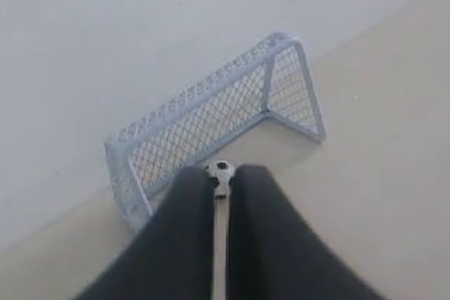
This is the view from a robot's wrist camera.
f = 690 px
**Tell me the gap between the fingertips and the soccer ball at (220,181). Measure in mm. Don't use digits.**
thirteen millimetres

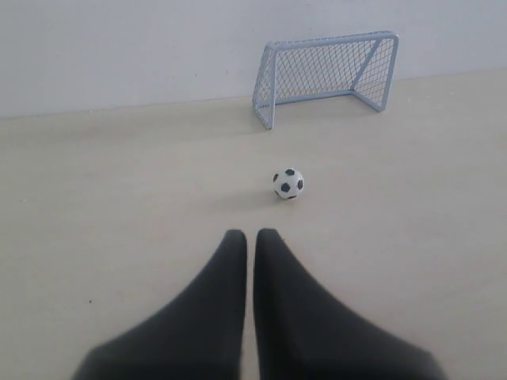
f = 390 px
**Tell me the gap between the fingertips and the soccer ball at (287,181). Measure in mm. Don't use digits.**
three hundred seventeen millimetres

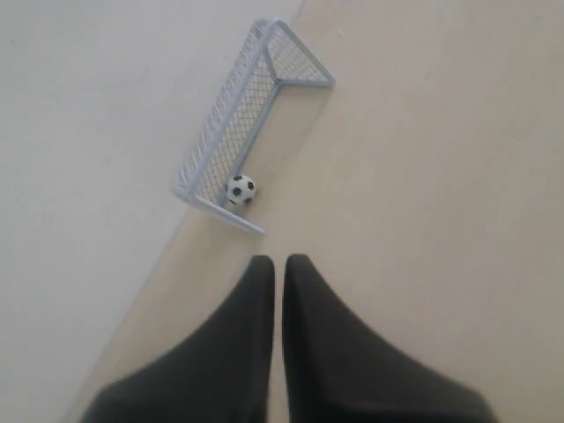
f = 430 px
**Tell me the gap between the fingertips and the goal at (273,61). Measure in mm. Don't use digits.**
four hundred forty-six millimetres

